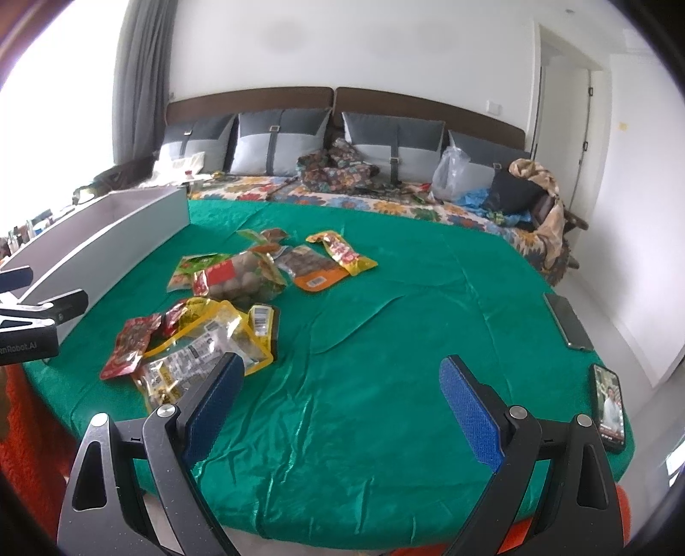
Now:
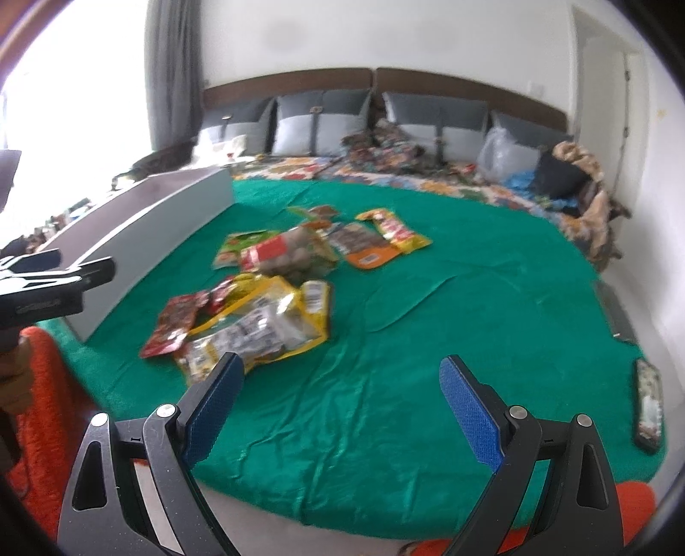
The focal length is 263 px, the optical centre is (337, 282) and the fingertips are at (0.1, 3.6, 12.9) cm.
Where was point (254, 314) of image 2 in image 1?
[204, 338]
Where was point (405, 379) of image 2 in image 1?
[349, 398]
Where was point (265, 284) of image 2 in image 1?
[215, 308]
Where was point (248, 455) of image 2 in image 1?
[204, 472]
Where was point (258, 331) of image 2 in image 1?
[208, 354]
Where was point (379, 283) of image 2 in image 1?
[324, 305]
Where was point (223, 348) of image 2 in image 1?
[176, 370]
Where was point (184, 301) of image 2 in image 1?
[140, 323]
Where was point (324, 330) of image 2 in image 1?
[270, 353]
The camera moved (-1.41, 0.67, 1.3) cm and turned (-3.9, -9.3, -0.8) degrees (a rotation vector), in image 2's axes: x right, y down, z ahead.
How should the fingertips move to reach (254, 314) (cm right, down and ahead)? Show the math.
In image 1: (204, 338)
Lens distortion: too large to triangulate
Depth by eye ≈ 26.0 cm
Right of the camera ≈ -8.6 cm
Down from the camera ≈ 3.4 cm
From the fingertips = (right, down, depth) - fingertips = (-8.6, 3.4, 26.0) - (0.1, 3.6, 12.9) = (-8.7, -0.2, 13.1) cm
Between the fingers? no
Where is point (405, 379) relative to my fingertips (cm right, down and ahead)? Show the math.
In image 1: (349, 398)
Lens distortion: too large to triangulate
Depth by eye ≈ 22.5 cm
Right of the camera ≈ 6.2 cm
Down from the camera ≈ 9.0 cm
From the fingertips = (right, down, depth) - fingertips = (6.2, 9.0, 22.5) - (0.1, 3.6, 12.9) = (6.1, 5.4, 9.6) cm
Between the fingers? no
